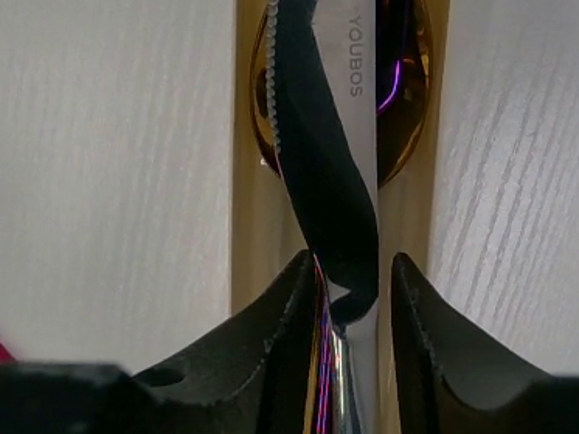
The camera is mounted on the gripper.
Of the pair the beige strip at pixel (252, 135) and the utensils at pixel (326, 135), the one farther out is the beige strip.
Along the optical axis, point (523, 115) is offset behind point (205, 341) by 6cm.
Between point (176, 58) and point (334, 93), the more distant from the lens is point (176, 58).
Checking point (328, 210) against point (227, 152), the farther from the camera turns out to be point (227, 152).
